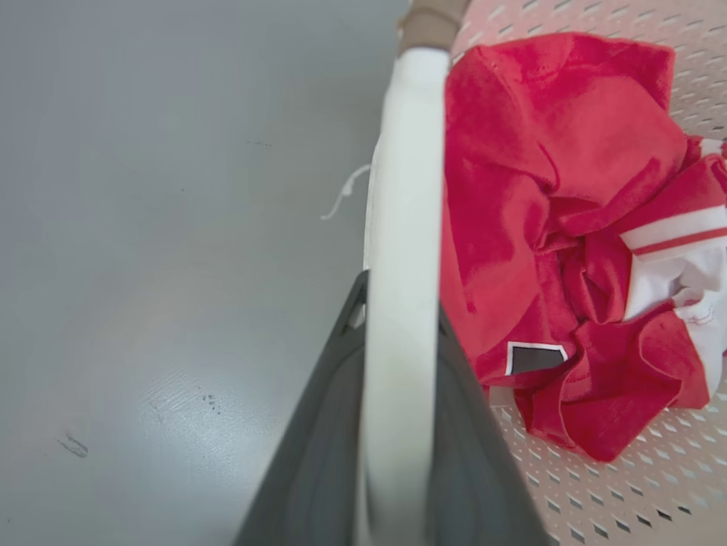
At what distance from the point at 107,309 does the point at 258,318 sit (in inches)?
2.96

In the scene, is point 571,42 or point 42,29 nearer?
point 571,42

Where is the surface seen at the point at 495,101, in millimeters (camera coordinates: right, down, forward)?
(42, -54, 113)

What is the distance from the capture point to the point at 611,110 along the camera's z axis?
0.410 feet

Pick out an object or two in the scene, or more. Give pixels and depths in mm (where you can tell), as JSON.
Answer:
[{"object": "clothes", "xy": [539, 190], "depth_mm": 123}, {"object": "handle", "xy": [404, 190]}]

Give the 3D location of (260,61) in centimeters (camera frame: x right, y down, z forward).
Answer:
(-5.3, -10.9, 18.7)

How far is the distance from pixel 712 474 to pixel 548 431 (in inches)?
3.09

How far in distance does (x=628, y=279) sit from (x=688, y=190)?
48 mm

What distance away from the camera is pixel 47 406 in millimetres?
196

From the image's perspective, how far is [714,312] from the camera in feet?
0.55

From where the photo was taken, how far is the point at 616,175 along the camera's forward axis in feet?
0.43

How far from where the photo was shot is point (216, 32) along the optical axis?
7.09 inches

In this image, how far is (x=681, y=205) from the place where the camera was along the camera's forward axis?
138 mm

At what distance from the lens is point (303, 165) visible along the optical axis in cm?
20.1

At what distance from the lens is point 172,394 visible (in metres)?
0.21

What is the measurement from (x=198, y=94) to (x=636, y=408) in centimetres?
26.7

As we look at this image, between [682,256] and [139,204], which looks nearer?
[682,256]

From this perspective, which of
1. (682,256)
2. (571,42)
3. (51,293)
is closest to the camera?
(571,42)
